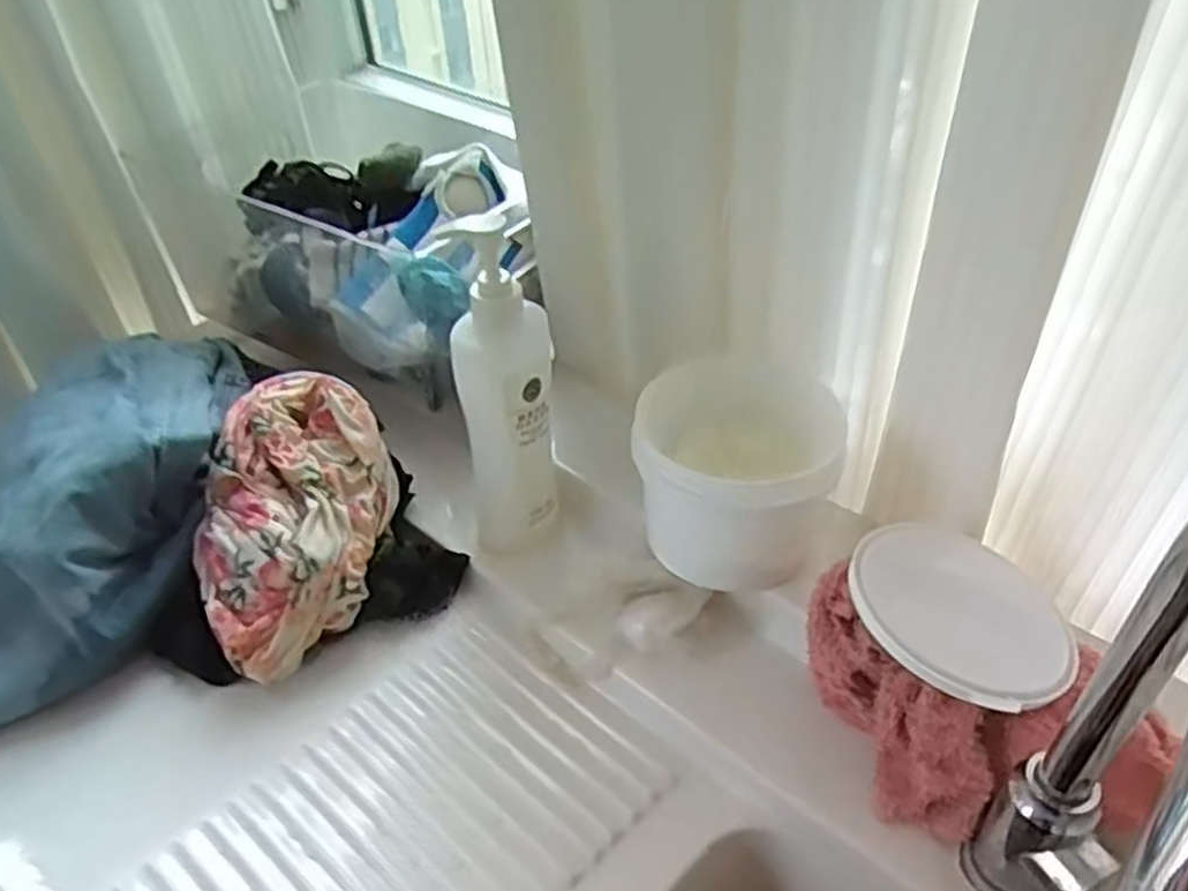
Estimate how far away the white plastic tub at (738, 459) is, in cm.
55.0
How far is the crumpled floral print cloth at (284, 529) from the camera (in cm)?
58.6
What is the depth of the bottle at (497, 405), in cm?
55.1
